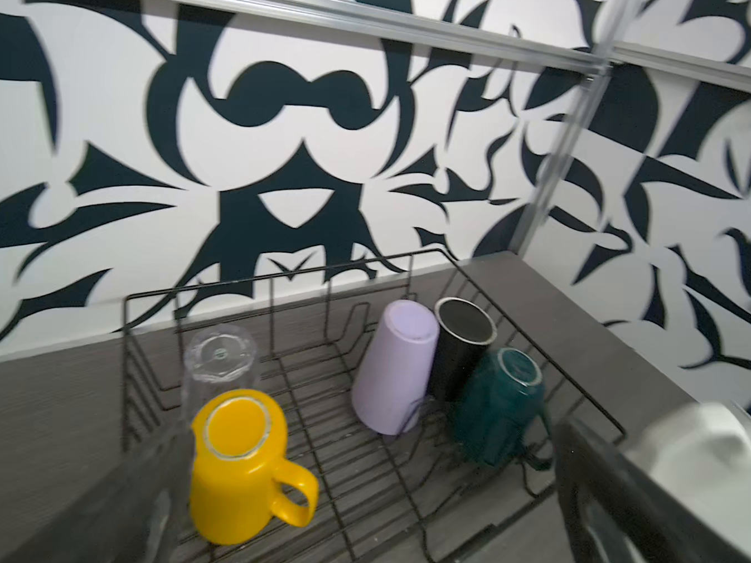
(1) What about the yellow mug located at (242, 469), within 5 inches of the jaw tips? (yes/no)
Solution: No.
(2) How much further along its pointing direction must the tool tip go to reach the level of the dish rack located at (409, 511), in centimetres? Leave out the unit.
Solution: 16.3
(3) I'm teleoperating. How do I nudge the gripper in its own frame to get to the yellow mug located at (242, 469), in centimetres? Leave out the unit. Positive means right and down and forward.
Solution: -9.3, 18.8, 11.2
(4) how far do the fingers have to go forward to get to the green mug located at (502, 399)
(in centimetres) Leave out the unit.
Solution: 20.6
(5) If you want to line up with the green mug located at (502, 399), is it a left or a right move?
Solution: right
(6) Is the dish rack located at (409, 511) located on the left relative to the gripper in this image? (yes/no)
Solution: No.
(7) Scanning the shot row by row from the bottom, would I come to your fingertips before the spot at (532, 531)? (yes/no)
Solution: No.
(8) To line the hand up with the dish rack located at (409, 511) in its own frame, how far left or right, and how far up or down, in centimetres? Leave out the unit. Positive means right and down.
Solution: 4.6, 33.8
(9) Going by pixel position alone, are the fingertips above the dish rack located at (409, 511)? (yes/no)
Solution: Yes.
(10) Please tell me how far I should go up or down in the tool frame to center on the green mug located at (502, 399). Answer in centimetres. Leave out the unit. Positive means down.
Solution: 23.1
